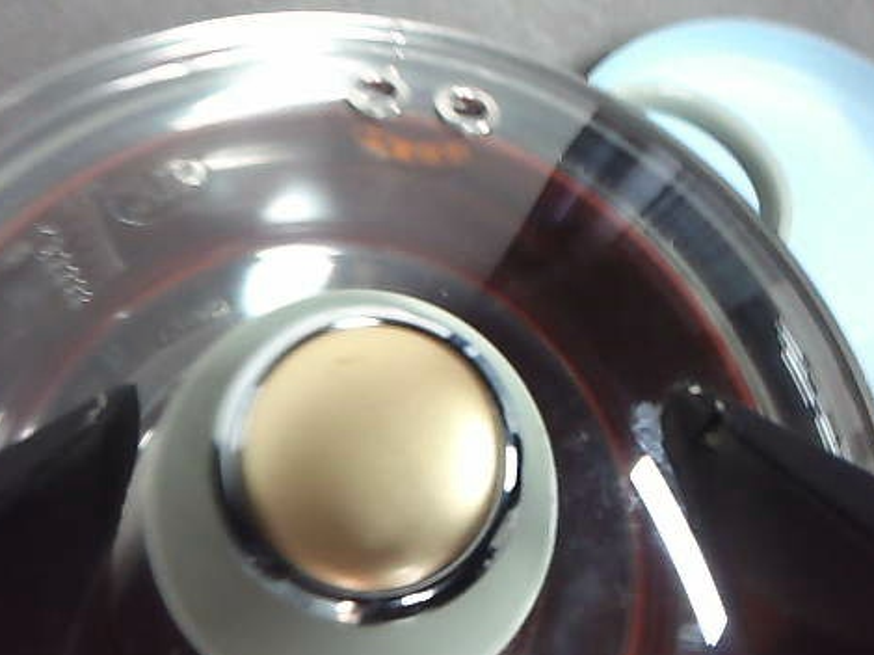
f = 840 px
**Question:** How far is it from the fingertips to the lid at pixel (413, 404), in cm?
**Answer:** 0.3 centimeters

